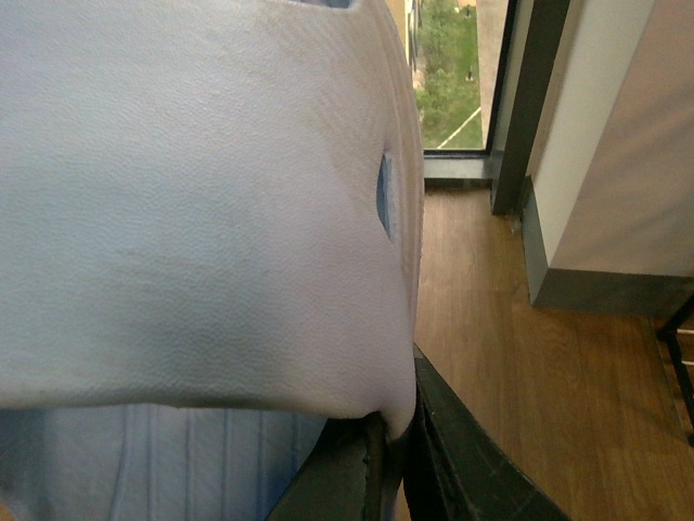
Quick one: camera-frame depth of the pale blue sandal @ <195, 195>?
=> The distance from the camera to the pale blue sandal @ <195, 195> comes out to 6.1 centimetres.
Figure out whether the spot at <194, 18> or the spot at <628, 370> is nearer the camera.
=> Of the spot at <628, 370> and the spot at <194, 18>, the lower depth value goes to the spot at <194, 18>.
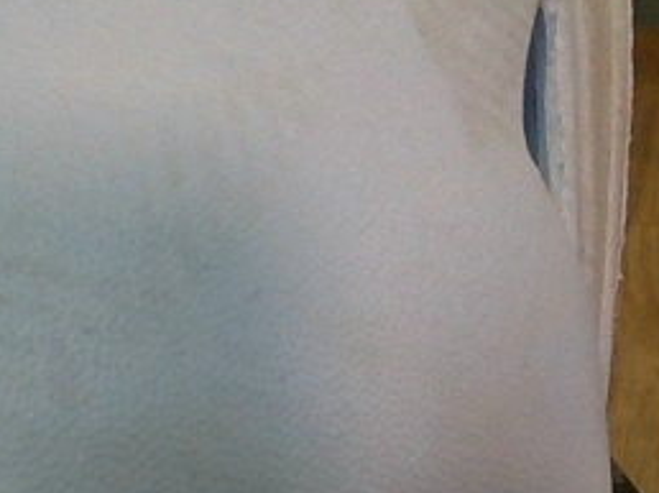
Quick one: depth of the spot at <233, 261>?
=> The distance from the camera to the spot at <233, 261> comes out to 6.4 centimetres.
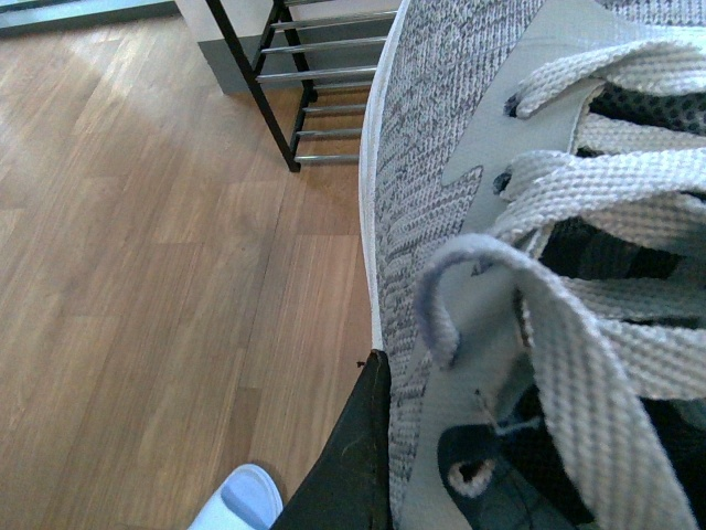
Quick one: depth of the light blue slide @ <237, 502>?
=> The distance from the camera to the light blue slide @ <237, 502> comes out to 52.3 centimetres.
